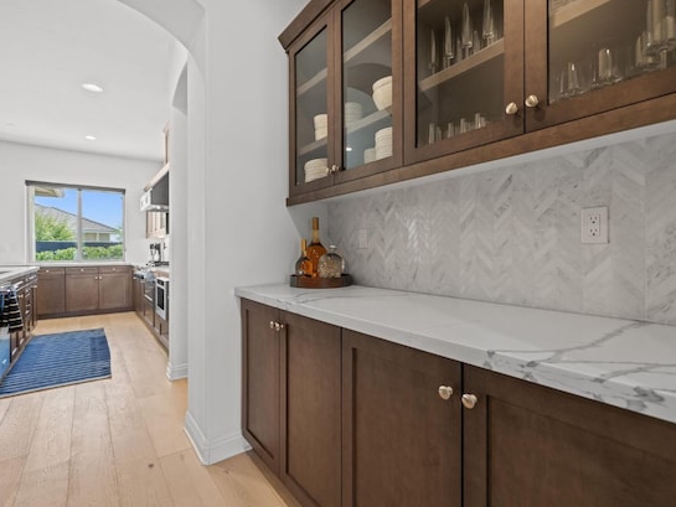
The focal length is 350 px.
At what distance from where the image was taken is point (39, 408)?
2.56 m

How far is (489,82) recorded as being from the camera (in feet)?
3.58

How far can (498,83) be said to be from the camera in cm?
105

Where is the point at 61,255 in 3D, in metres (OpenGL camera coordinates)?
(-4.98, -0.04, -6.47)

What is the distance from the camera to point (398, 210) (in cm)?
178

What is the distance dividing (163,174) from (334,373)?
380cm

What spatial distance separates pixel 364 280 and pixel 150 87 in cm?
361

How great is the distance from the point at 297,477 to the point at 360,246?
117cm

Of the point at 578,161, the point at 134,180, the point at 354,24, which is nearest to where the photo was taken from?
the point at 578,161

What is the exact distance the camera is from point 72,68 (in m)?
3.61

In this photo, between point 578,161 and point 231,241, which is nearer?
point 578,161

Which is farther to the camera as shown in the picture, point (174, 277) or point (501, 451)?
point (174, 277)

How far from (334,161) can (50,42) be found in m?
3.23

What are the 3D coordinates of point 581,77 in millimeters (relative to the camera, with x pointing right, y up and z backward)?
(617, 447, -892)

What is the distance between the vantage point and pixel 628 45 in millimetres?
826

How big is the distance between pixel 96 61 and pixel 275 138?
8.72ft

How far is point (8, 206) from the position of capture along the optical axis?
231 inches

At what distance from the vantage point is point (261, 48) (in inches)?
81.2

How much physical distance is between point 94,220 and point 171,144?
479 centimetres

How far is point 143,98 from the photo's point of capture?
427 centimetres

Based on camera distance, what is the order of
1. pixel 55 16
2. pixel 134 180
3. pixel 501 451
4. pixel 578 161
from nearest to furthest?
1. pixel 501 451
2. pixel 578 161
3. pixel 55 16
4. pixel 134 180

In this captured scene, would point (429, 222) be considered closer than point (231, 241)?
Yes

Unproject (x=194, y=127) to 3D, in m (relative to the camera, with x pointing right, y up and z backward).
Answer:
(-0.82, 0.73, -2.05)
